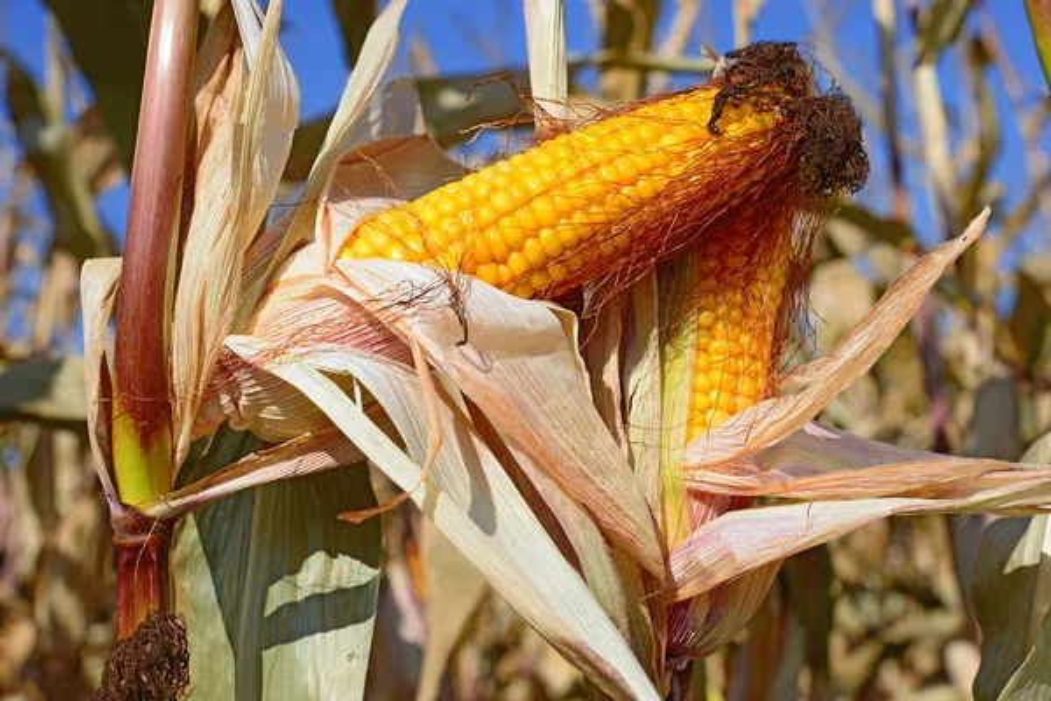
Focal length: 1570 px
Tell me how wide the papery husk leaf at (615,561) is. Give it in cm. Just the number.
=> 4.2
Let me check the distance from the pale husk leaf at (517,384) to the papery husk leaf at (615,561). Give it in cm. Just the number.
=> 7.0
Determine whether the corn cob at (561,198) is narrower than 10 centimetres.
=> Yes.
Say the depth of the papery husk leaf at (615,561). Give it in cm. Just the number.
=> 52.1
